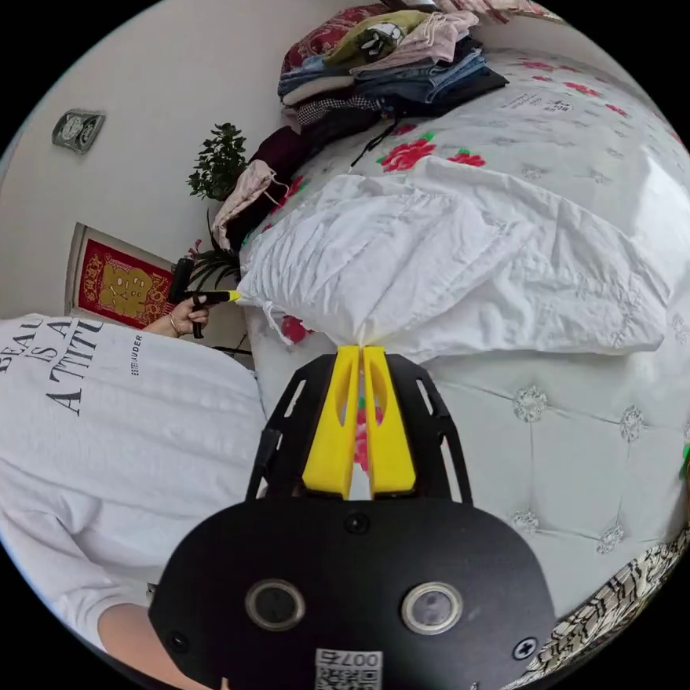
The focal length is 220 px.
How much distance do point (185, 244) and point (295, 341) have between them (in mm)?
2144

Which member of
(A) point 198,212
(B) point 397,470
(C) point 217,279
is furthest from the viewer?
(C) point 217,279

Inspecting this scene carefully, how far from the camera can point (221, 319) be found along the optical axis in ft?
7.863

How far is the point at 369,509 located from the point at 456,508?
23 millimetres

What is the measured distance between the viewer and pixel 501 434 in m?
0.222

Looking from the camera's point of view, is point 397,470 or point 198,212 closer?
point 397,470

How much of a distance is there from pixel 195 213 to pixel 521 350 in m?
2.444

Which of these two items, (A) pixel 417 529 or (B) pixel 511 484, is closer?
(A) pixel 417 529

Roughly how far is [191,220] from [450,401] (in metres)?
2.428

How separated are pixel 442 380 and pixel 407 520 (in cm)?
28.1

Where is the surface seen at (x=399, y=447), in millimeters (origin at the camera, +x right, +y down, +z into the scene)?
(18, 34, 67)

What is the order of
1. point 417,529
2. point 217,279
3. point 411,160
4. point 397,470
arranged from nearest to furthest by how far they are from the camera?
point 417,529 → point 397,470 → point 411,160 → point 217,279

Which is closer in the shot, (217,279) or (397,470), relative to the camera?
(397,470)

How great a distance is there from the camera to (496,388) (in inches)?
9.58

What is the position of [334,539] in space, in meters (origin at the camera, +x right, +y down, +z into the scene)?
(-0.003, 0.045, 0.039)

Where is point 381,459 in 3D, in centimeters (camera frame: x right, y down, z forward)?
(1.1, 3.6, 6.4)

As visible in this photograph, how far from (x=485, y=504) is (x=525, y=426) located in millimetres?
113

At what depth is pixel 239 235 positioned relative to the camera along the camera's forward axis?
1074mm

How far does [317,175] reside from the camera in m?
0.849

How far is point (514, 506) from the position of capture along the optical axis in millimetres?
178

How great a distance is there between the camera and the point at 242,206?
930mm

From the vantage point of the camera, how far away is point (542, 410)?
198 millimetres

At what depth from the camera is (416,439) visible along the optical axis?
0.068 m
